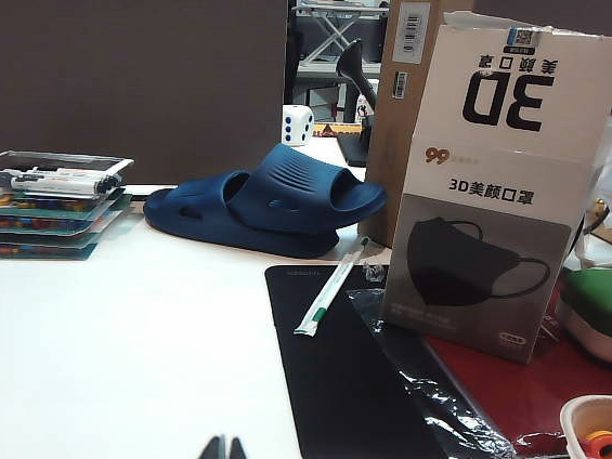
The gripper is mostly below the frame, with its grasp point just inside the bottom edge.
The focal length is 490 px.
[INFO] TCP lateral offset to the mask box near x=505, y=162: Right: 7 inches.
